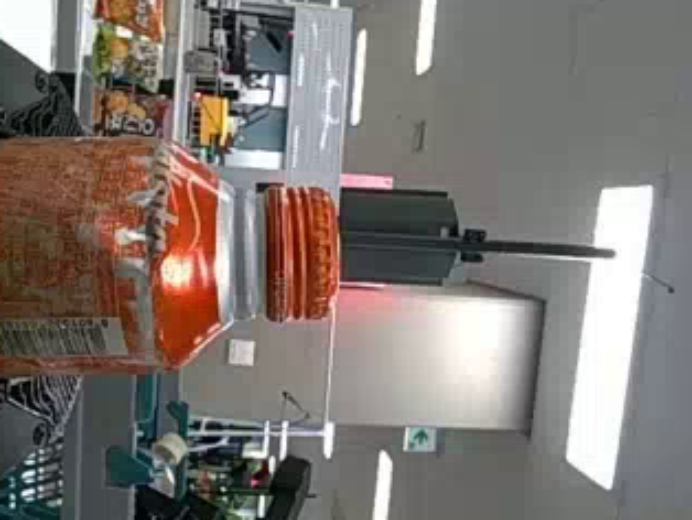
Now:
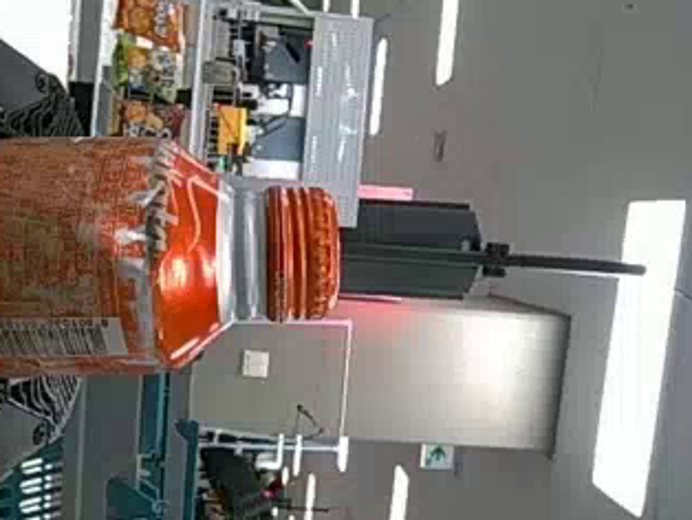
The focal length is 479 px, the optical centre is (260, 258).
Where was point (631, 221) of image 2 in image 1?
[602, 207]
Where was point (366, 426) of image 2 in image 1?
[351, 410]
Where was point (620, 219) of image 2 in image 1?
[591, 205]
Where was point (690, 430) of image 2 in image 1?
[656, 405]
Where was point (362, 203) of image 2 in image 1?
[344, 192]
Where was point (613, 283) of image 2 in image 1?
[585, 266]
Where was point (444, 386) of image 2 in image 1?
[425, 370]
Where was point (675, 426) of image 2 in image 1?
[642, 402]
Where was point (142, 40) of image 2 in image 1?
[121, 30]
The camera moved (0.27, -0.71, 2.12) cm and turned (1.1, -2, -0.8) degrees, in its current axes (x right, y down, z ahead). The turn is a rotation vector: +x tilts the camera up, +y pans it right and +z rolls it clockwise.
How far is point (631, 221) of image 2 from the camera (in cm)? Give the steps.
Match in image 1: (602, 207)
Lens distortion: small
With the camera's turn undone = (602, 207) rotated by (-1.1, 2, 0.8) degrees = (628, 220)
Shift in x = 628 - 631 = -3 px, too small to triangulate
Estimated depth ~ 199.1 cm
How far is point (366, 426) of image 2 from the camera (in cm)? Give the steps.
Match in image 1: (351, 410)
Lens distortion: small
With the camera's turn undone = (351, 410) rotated by (-1.1, 2, 0.8) degrees = (367, 423)
Shift in y = 423 - 426 = -3 px, too small to triangulate
Estimated depth ~ 240.4 cm
